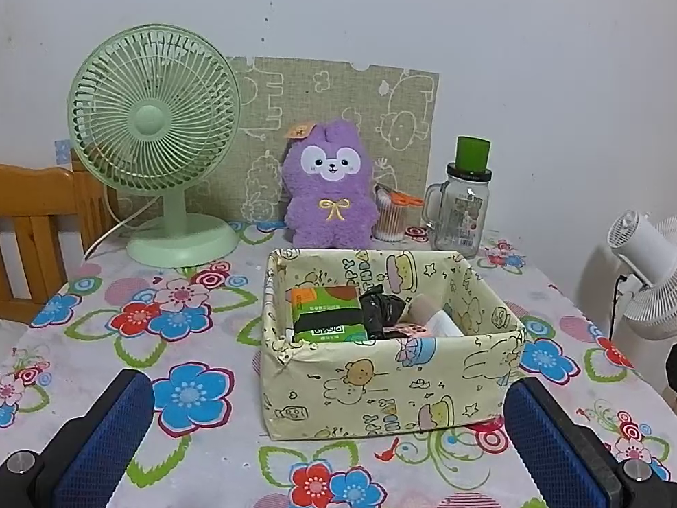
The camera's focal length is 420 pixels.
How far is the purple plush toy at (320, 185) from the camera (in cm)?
65.0
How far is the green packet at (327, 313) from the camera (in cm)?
32.4
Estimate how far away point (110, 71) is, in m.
0.415
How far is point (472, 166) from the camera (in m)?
0.606
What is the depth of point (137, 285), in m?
0.513
